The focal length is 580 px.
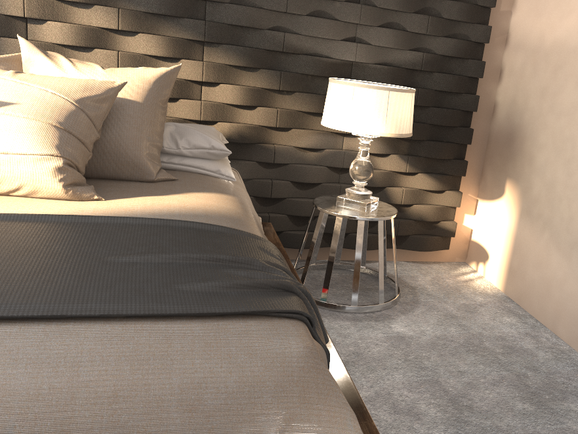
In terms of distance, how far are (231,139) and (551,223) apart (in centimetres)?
175

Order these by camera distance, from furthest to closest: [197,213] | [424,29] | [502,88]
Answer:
[502,88], [424,29], [197,213]

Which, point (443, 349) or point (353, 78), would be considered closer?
point (443, 349)

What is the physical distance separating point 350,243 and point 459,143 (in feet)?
2.96

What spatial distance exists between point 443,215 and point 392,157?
0.52 metres

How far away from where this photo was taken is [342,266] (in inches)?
135

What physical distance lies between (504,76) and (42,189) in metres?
2.61

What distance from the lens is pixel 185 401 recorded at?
118 cm

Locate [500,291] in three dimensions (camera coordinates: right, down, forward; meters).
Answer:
(1.25, 0.44, 3.30)

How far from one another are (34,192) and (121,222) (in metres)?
0.41

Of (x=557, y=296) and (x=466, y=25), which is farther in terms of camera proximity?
(x=466, y=25)

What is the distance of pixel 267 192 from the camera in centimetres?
329

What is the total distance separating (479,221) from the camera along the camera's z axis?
3592 mm

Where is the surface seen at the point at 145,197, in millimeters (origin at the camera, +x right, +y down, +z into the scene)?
(-518, -69, 2205)

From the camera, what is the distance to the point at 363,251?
335 cm

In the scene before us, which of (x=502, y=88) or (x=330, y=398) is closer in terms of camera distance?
(x=330, y=398)

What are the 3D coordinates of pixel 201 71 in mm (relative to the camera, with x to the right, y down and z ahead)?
(-438, -741, 3045)

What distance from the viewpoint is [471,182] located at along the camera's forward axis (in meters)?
3.60

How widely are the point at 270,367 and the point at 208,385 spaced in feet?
0.45

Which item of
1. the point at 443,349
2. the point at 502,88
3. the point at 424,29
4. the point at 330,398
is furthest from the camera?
the point at 502,88

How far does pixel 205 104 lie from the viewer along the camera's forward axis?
3094 millimetres

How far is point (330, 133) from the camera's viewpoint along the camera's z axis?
3279 mm

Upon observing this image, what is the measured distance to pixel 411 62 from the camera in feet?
10.6
